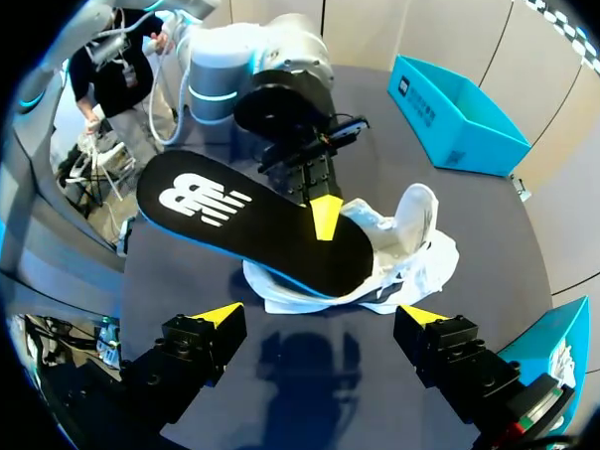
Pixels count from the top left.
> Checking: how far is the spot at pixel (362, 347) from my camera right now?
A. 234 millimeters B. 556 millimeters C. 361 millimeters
A. 234 millimeters
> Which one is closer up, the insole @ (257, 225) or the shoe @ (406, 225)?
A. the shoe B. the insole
B. the insole
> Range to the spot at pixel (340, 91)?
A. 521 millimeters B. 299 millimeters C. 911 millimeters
A. 521 millimeters
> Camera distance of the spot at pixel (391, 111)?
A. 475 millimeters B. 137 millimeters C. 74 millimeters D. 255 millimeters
A. 475 millimeters
